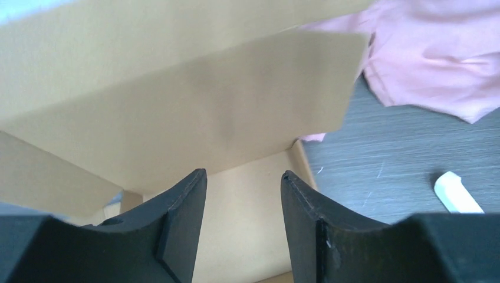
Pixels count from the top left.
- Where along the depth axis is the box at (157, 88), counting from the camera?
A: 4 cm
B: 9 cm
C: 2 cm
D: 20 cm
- D
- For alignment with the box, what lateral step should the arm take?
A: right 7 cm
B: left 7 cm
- B
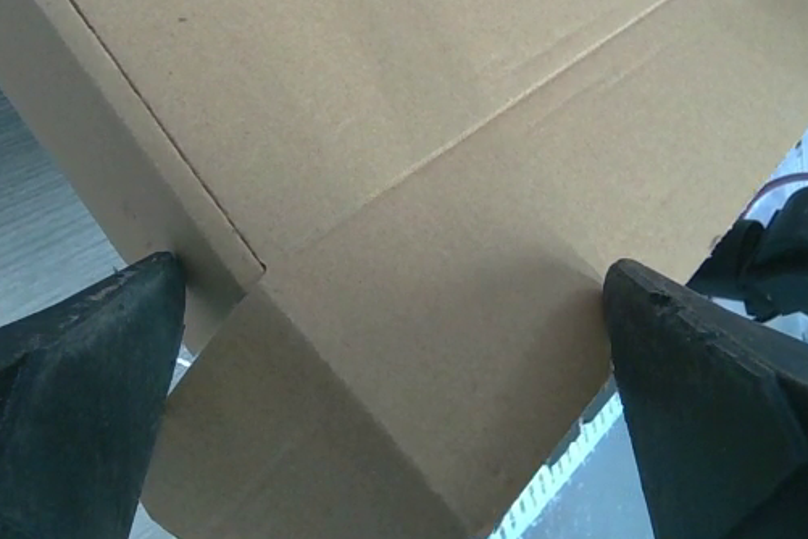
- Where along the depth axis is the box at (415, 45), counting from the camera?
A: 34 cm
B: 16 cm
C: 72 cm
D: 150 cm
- B
